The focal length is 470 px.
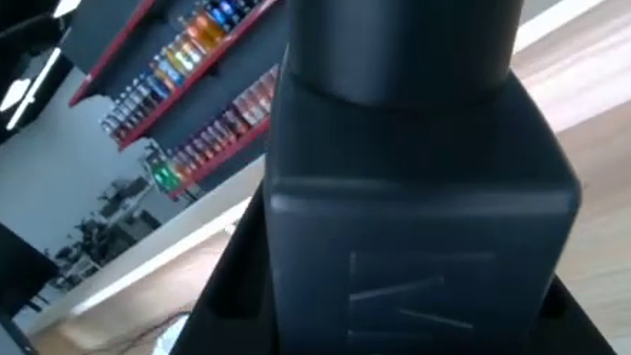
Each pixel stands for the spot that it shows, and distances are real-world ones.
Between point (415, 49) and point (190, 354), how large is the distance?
0.06 m

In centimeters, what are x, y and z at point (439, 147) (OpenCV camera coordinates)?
(1.6, -0.4, 5.9)

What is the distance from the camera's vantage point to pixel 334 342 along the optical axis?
0.225 feet

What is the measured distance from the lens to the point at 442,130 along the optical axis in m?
0.06

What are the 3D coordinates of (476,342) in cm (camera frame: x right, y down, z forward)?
(2.4, 2.4, 6.7)

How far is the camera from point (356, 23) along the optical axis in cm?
6.1

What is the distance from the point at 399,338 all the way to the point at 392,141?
2.9cm

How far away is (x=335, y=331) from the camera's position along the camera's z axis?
6.7cm

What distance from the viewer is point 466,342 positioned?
67mm

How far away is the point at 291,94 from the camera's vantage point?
6.9 centimetres

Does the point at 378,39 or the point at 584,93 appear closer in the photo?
the point at 378,39

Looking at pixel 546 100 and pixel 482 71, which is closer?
pixel 482 71

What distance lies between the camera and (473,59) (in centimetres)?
6.2

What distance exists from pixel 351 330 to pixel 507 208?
2.8cm

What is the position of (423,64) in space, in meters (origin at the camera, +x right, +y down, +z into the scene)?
(0.014, -0.015, 0.061)

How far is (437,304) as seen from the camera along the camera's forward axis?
0.206 ft

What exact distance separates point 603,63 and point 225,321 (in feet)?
1.74

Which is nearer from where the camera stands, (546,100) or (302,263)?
(302,263)

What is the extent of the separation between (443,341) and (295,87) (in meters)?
0.04

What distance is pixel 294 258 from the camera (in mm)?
61
